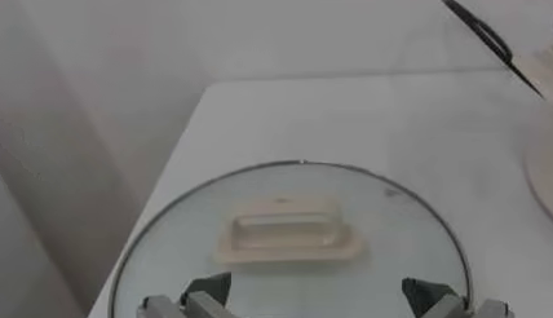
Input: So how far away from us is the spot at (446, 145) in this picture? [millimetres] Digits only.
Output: 473
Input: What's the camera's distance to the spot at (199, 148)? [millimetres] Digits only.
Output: 504
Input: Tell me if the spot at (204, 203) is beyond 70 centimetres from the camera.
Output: no
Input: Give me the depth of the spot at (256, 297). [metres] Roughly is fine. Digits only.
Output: 0.32
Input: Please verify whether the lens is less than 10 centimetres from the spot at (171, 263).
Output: no
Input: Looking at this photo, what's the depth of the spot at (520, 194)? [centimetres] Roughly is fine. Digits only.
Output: 40
